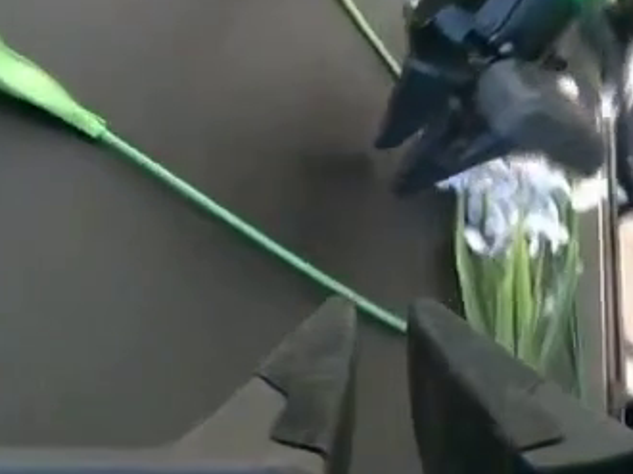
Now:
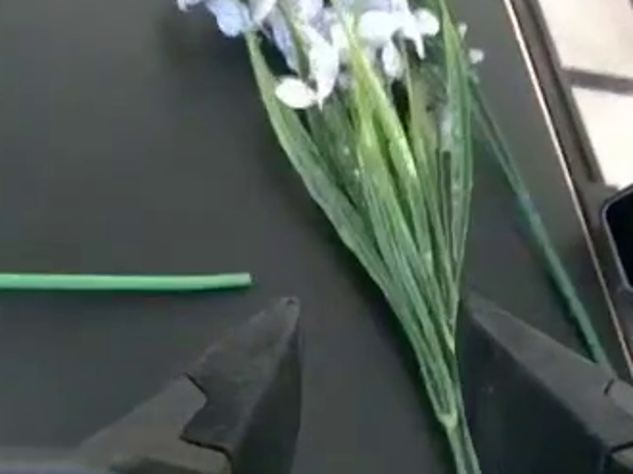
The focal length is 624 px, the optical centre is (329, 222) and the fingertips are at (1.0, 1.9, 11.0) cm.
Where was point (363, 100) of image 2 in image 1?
[512, 263]
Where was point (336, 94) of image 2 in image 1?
[499, 255]
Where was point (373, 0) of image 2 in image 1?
[536, 206]
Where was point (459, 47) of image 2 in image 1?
[576, 256]
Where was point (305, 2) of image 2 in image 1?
[499, 189]
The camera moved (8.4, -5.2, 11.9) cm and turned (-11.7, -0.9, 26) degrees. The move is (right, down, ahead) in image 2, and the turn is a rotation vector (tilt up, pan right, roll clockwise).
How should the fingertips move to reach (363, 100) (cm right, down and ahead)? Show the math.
Same point in image 1: (512, 263)
Lens distortion: small
With the camera's turn undone = (512, 263) rotated by (11.7, 0.9, -26) degrees = (497, 50)
Parallax in x = 497 - 363 = 134 px
Pixels from centre = 497 - 329 = 168 px
Depth = (focal length * move right - pixels from centre * move ahead) / parallax = (624 * 8.4 - 168 * 11.9) / 134 = (5241.6 - 1999.2) / 134 = 3242.4 / 134 = 24.2 cm
Right of the camera = (x - centre x) * depth / focal length = (363 - 329) * 24.2 / 624 = 1.3 cm
Down from the camera = (y - centre y) * depth / focal length = (100 - 222) * 24.2 / 624 = -4.7 cm
From the fingertips = (right, down, depth) - fingertips = (1.3, -4.7, 24.2) - (1.0, 1.9, 11.0) = (0.3, -6.6, 13.2) cm
Would closing now pinch that exact spot? no
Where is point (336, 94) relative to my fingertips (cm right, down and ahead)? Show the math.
Same point in image 1: (499, 255)
Lens distortion: small
With the camera's turn undone = (499, 255) rotated by (11.7, 0.9, -26) degrees = (481, 48)
Parallax in x = 481 - 336 = 145 px
Pixels from centre = 481 - 329 = 152 px
Depth = (focal length * move right - pixels from centre * move ahead) / parallax = (624 * 8.4 - 152 * 11.9) / 145 = (5241.6 - 1808.8) / 145 = 3432.8 / 145 = 23.7 cm
Right of the camera = (x - centre x) * depth / focal length = (336 - 329) * 23.7 / 624 = 0.3 cm
Down from the camera = (y - centre y) * depth / focal length = (94 - 222) * 23.7 / 624 = -4.9 cm
From the fingertips = (right, down, depth) - fingertips = (0.3, -4.9, 23.7) - (1.0, 1.9, 11.0) = (-0.7, -6.8, 12.7) cm
Would closing now pinch that exact spot? no
